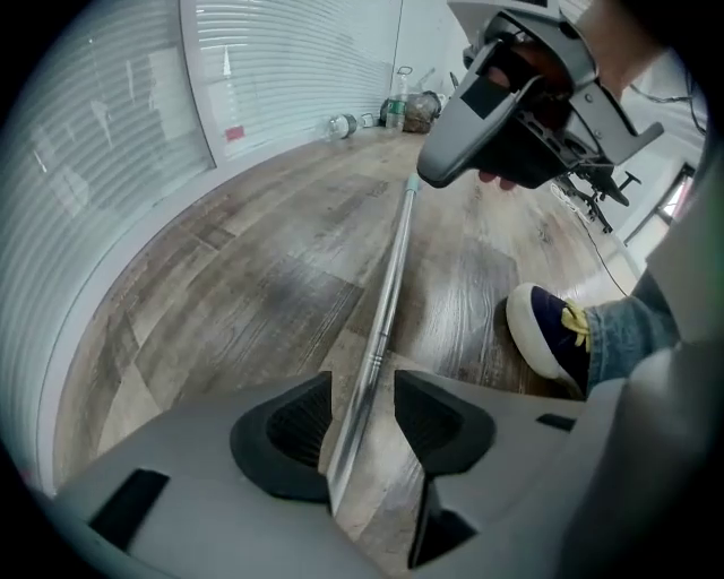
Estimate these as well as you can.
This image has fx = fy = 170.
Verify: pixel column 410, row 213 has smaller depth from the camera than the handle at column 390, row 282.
no
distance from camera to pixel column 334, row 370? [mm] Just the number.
128
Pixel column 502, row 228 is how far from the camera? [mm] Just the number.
273
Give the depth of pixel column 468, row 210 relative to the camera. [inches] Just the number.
11.4
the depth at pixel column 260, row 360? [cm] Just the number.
12.4
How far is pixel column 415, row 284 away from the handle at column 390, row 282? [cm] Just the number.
3.0
